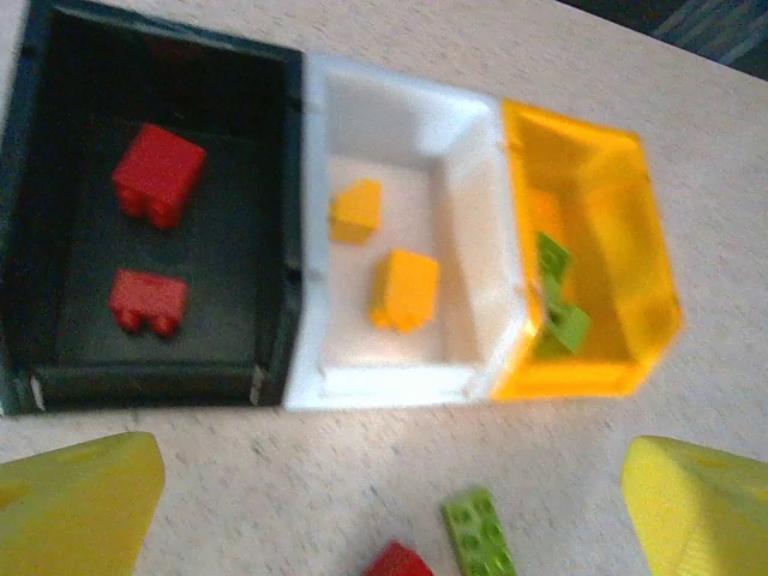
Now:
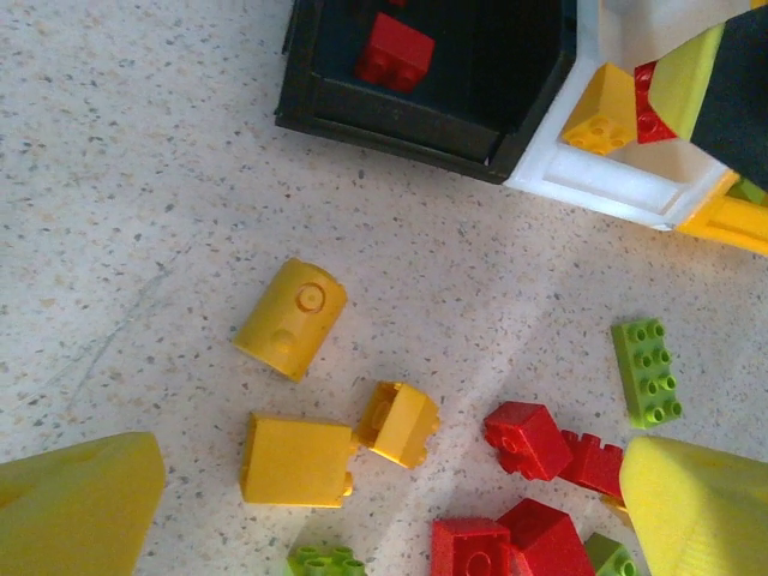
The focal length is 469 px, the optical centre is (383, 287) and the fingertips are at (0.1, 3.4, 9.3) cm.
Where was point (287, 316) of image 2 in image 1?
out of view
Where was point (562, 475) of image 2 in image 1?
out of view
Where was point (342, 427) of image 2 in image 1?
out of view
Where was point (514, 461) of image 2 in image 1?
out of view
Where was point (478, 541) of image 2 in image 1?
out of view
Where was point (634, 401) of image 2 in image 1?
out of view
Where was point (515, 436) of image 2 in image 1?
out of view
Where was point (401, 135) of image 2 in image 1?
[148, 396]
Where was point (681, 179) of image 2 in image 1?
[479, 355]
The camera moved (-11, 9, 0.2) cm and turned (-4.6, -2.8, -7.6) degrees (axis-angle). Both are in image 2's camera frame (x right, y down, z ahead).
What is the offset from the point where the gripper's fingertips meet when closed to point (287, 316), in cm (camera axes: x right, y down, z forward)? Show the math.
Match in image 1: out of view, so can't triangulate
Estimated depth ≈ 19.2 cm
Right of the camera = (x - centre x) · depth / focal length = (287 - 383) · 19.2 / 469 = -3.9 cm
Down from the camera = (y - centre y) · depth / focal length = (316 - 287) · 19.2 / 469 = 1.2 cm
From the fingertips = (right, down, depth) - fingertips = (-3.9, 1.2, 19.2) - (0.1, 3.4, 9.3) = (-4.0, -2.2, 9.9) cm
Between the fingers? no
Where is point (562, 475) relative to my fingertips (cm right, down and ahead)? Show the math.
Match in image 1: out of view, so can't triangulate
Estimated depth ≈ 24.4 cm
Right of the camera = (x - centre x) · depth / focal length = (562 - 383) · 24.4 / 469 = 9.3 cm
Down from the camera = (y - centre y) · depth / focal length = (475 - 287) · 24.4 / 469 = 9.8 cm
From the fingertips = (right, down, depth) - fingertips = (9.3, 9.8, 24.4) - (0.1, 3.4, 9.3) = (9.2, 6.4, 15.1) cm
Between the fingers? no
